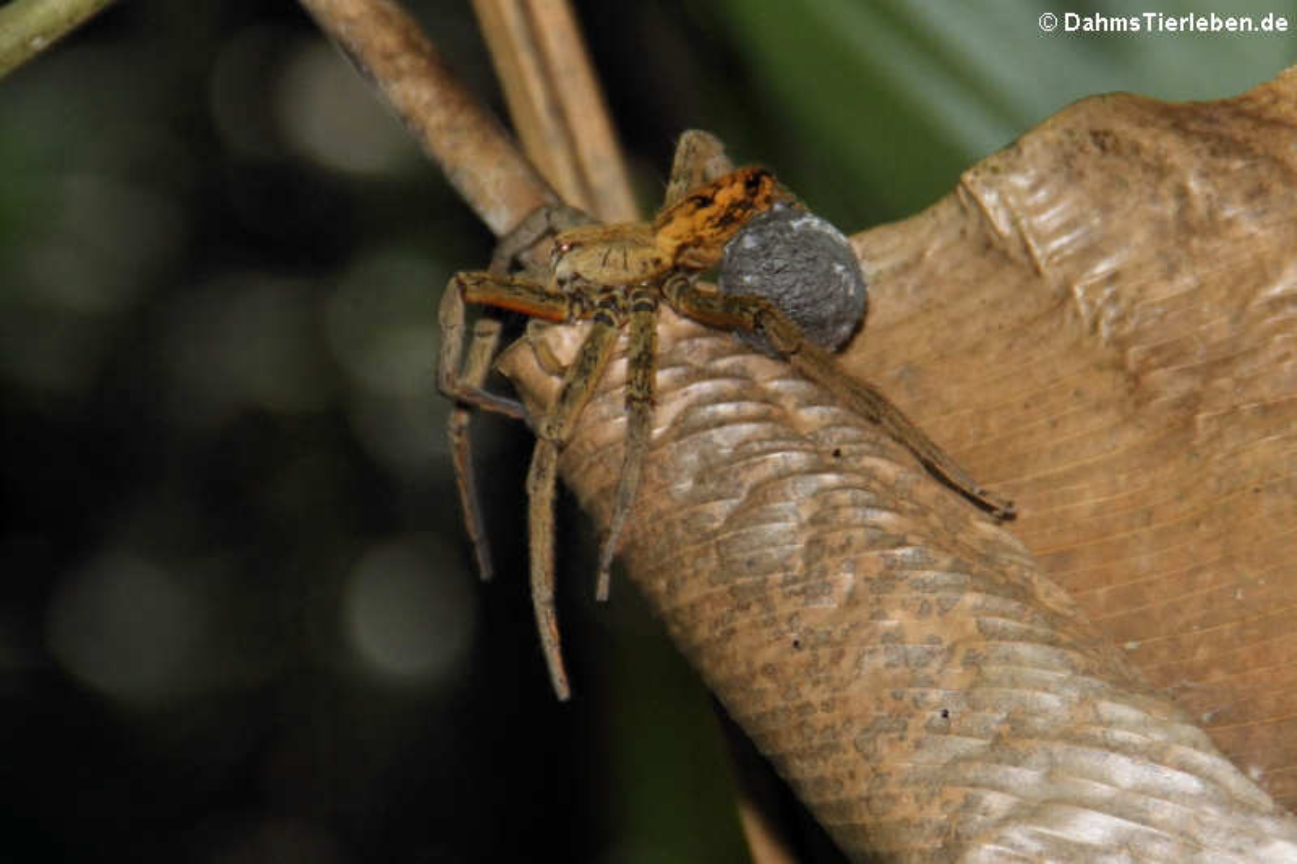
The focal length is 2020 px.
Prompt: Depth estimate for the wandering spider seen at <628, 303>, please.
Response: 0.235 m

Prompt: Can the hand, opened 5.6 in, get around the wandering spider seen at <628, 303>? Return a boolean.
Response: true

